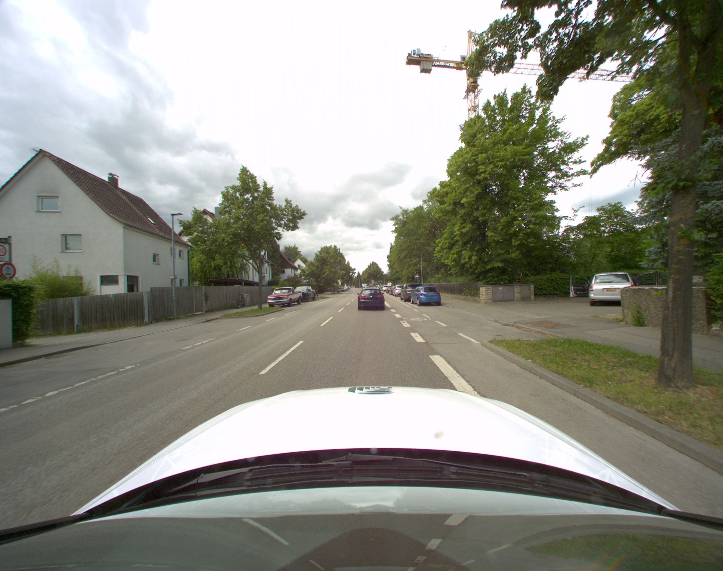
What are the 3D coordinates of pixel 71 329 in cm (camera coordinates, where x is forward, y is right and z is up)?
(1408, -1537, -232)

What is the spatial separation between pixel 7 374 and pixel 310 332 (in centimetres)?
675

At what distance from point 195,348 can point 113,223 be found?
55.9ft

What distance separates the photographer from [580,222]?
21682mm

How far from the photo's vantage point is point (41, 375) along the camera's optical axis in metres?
5.52

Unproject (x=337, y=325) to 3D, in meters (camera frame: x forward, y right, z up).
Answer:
(10.64, -1.16, -1.60)

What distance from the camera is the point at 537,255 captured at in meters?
19.8

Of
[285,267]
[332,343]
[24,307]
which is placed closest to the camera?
[332,343]

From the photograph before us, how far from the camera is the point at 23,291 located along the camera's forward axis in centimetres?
907

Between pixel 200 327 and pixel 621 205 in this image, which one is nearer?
pixel 200 327

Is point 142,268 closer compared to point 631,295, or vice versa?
point 631,295

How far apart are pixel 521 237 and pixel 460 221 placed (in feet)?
13.5

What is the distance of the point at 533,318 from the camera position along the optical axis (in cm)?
1073

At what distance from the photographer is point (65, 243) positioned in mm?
17845

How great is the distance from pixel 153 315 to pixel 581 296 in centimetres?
2694

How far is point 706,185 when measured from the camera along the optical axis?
1033cm

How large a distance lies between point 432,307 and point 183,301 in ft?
52.9

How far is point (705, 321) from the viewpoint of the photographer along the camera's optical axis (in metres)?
6.24

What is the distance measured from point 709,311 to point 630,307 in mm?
1772

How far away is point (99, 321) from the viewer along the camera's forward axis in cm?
1425

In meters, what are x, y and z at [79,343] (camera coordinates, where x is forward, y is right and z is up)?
(9.63, -10.22, -2.08)

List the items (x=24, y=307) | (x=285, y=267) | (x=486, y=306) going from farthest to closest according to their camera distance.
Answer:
1. (x=285, y=267)
2. (x=486, y=306)
3. (x=24, y=307)
